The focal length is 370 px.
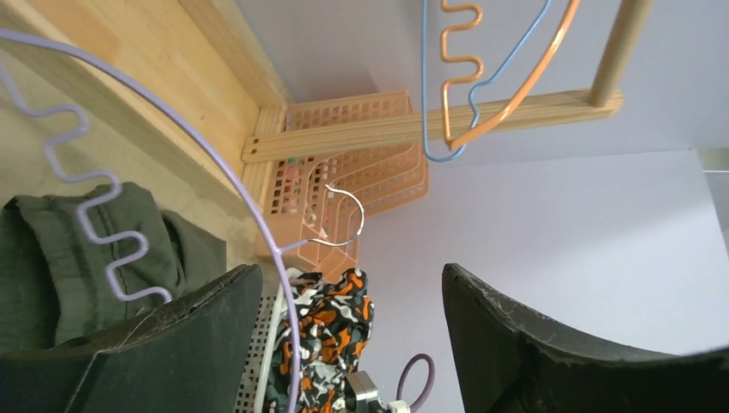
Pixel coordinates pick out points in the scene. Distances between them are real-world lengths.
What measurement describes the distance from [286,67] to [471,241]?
0.592m

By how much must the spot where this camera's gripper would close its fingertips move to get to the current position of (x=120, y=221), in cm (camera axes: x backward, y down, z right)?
(-16.5, -1.5, -20.5)

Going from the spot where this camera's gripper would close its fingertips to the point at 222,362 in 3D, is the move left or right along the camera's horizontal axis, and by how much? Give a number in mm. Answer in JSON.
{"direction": "left", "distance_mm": 35}

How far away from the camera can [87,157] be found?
1.250 feet

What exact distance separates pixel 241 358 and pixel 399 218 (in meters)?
0.895

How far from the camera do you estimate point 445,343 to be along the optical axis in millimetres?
837

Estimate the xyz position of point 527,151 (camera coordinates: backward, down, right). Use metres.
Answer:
(-0.949, -0.152, 0.406)

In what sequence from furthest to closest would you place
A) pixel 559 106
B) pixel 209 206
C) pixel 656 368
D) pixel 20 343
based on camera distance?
1. pixel 209 206
2. pixel 559 106
3. pixel 20 343
4. pixel 656 368

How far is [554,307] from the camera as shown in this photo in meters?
0.813

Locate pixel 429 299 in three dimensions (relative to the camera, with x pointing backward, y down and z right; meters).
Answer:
(-0.890, 0.216, 0.143)

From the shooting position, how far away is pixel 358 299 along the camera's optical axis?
2.201ft

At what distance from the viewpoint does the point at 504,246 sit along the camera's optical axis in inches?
35.55

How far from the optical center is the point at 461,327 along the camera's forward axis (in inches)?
4.61

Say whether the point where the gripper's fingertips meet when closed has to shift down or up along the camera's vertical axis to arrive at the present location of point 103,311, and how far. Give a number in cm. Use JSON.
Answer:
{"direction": "down", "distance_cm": 5.7}

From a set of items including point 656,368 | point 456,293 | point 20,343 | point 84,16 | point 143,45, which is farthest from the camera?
point 143,45

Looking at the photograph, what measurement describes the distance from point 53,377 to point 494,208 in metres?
0.975

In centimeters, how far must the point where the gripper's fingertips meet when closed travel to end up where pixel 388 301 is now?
79.5

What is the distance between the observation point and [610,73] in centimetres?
44.1

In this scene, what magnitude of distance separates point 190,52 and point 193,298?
1.749 ft

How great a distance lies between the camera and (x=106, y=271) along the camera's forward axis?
12.09 inches

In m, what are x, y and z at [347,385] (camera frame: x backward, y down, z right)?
(-0.363, 0.173, -0.022)

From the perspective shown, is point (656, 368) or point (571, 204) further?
point (571, 204)

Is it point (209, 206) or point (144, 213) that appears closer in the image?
point (144, 213)

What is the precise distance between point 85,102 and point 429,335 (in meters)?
0.758

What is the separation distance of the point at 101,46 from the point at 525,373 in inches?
19.79

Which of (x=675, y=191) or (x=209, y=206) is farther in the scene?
(x=675, y=191)

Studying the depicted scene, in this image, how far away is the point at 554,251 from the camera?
867 mm
